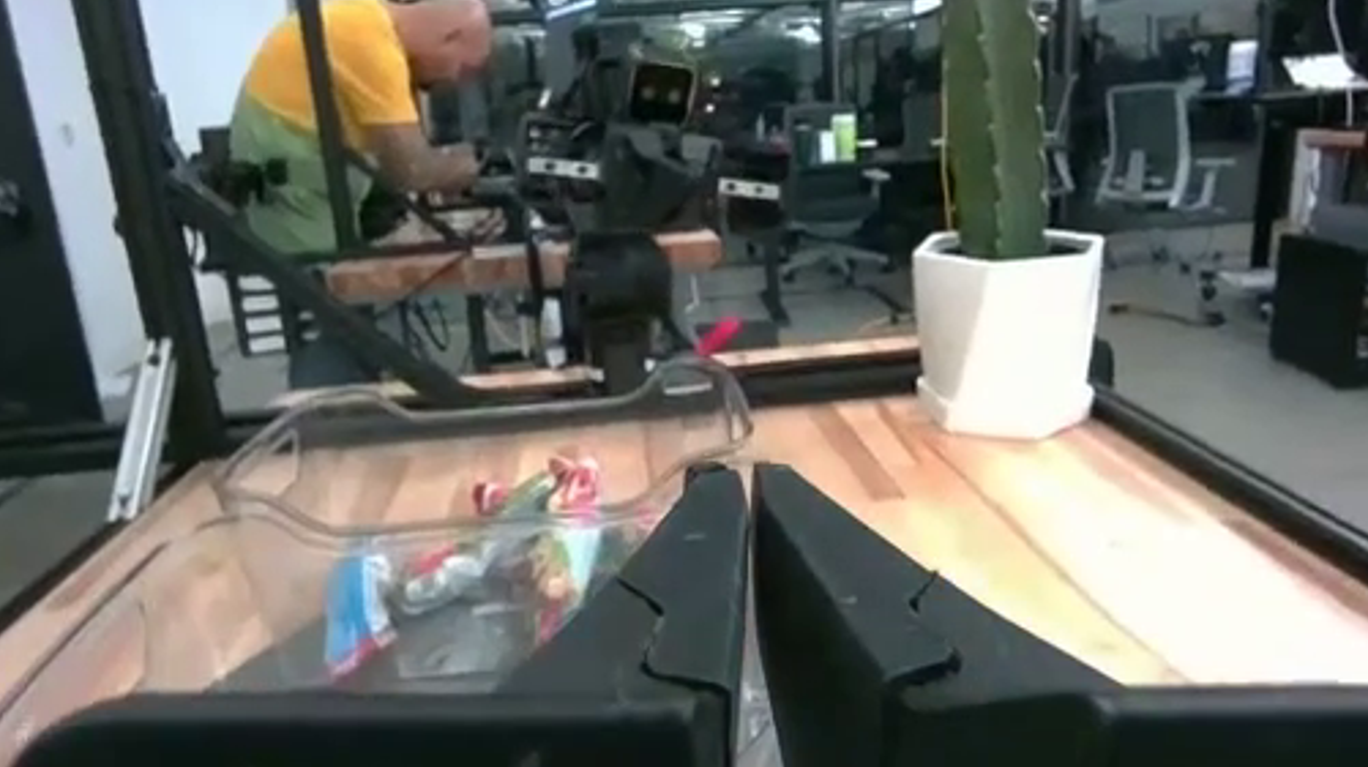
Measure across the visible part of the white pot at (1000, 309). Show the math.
True size: about 12.5 cm
Opposite edges: (918, 334), (1093, 334)
Size in pixels = 1093 - 918 = 175 px
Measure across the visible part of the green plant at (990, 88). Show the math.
True size: about 6.6 cm
Opposite edges: (942, 91), (1038, 86)
Size in pixels = sqrt((1038 - 942)^2 + (91 - 86)^2) = 96 px
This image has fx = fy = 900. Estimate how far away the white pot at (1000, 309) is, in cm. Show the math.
Distance from the camera = focal length * true size / size in pixels = 900 * 12.5 / 175 = 64.3 cm
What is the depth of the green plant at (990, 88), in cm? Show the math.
Distance from the camera = focal length * true size / size in pixels = 900 * 6.6 / 96 = 61.9 cm
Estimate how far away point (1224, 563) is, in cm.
47.2
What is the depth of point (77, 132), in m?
3.24
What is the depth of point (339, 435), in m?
0.75
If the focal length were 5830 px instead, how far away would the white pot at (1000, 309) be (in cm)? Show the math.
Distance from the camera = focal length * true size / size in pixels = 5830 * 12.5 / 175 = 416.4 cm
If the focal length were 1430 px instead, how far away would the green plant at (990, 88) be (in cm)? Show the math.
Distance from the camera = focal length * true size / size in pixels = 1430 * 6.6 / 96 = 98.3 cm
